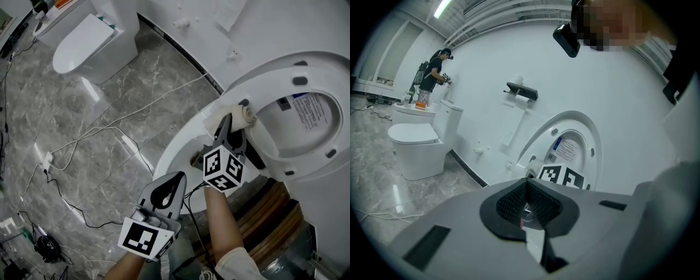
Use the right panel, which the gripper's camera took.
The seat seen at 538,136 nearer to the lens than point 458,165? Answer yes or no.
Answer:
yes
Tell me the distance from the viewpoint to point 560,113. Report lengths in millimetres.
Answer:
Its depth is about 414mm.
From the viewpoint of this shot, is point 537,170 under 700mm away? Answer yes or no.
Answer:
yes
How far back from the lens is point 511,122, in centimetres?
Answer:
The camera is 64.8cm from point 511,122.
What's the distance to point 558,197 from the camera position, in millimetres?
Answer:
Close to 61mm.
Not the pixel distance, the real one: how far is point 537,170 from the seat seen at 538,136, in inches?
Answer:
Approximately 6.6in.
